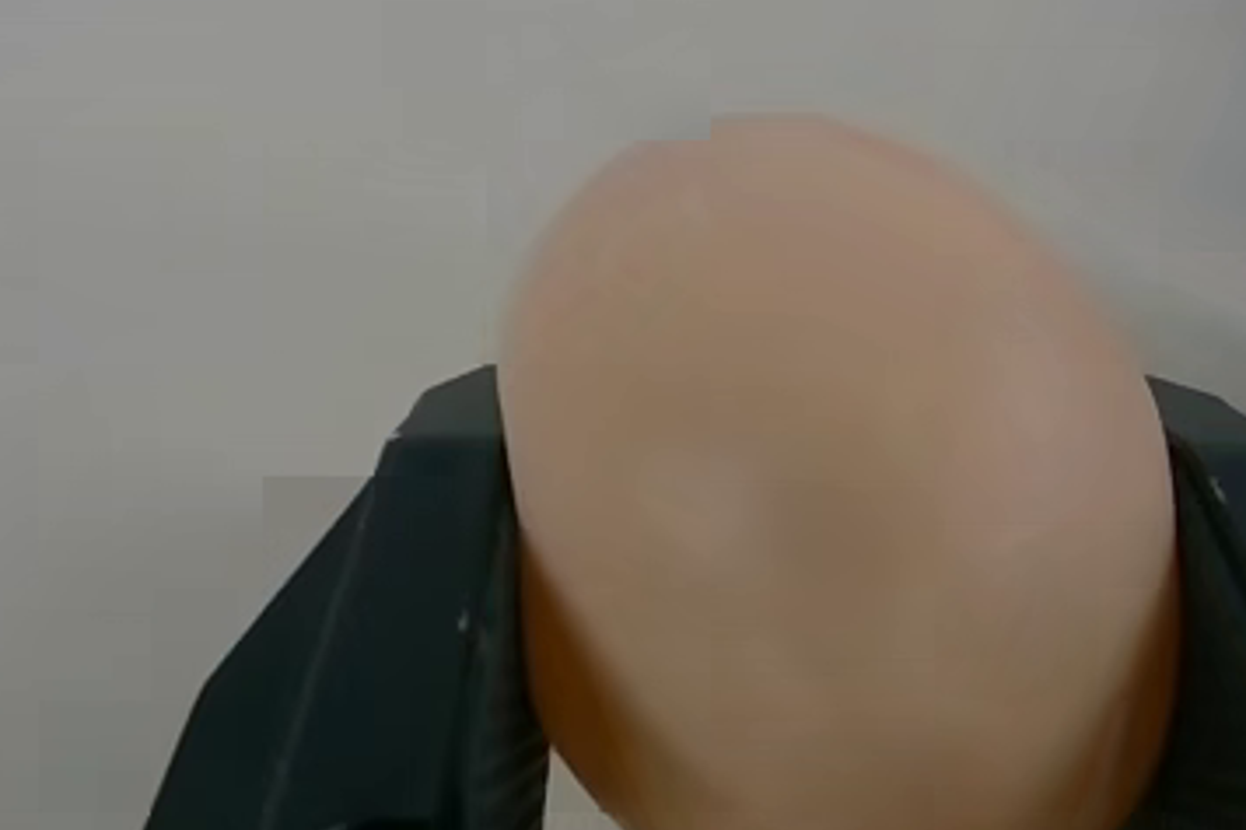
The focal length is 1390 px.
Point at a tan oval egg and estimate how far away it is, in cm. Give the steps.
Pixel: (838, 457)
Edges: (529, 558), (1169, 492)
Size in pixels = √((1169 - 529)² + (558 - 492)²) = 643 px
Physical size ≈ 3.4 cm
Distance = focal length × physical size / size in pixels = 1390 × 3.4 / 643 = 7.3 cm
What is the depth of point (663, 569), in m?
0.069
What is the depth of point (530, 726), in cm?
7.4
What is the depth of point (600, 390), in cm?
7.3
